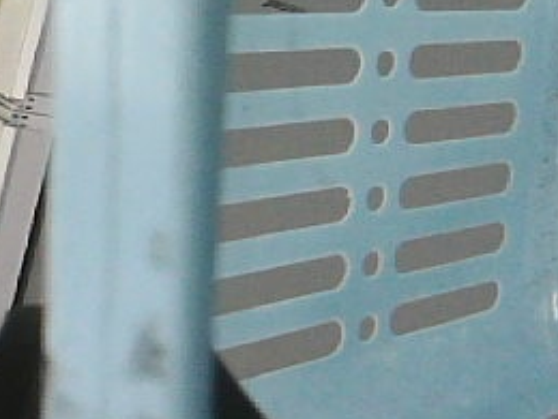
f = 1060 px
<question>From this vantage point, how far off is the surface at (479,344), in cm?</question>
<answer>About 31.9 centimeters from the camera.</answer>
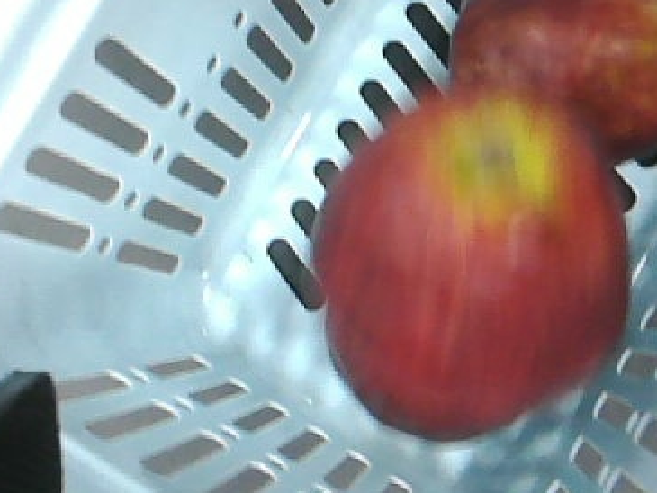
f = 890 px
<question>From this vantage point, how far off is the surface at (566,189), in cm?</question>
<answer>About 20.4 centimeters from the camera.</answer>
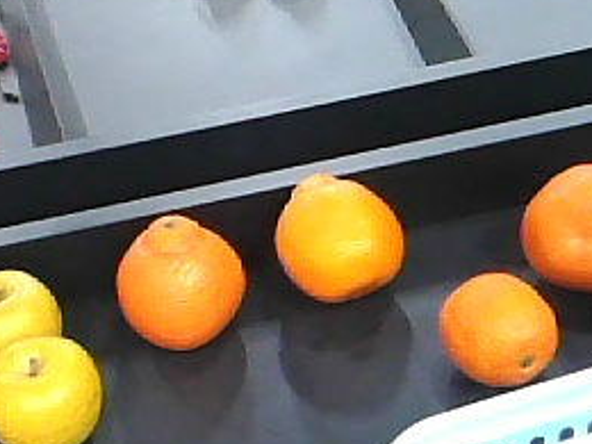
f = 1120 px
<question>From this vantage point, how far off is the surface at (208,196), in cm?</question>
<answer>About 85.2 centimeters from the camera.</answer>
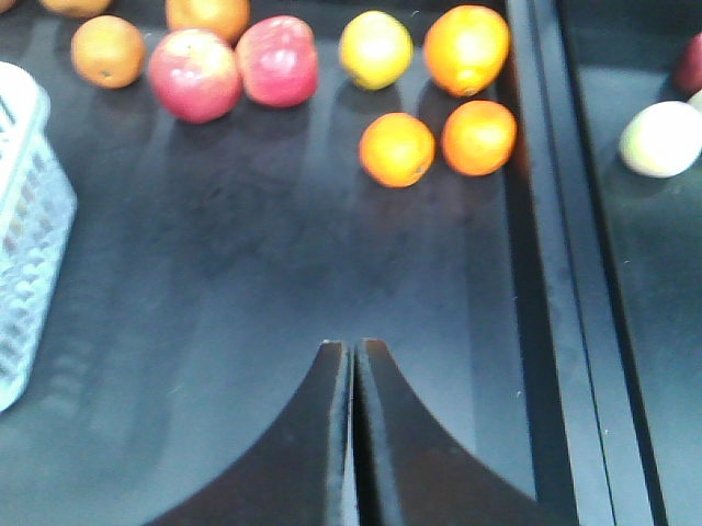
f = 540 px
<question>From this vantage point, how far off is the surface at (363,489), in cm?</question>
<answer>About 9.8 centimeters from the camera.</answer>
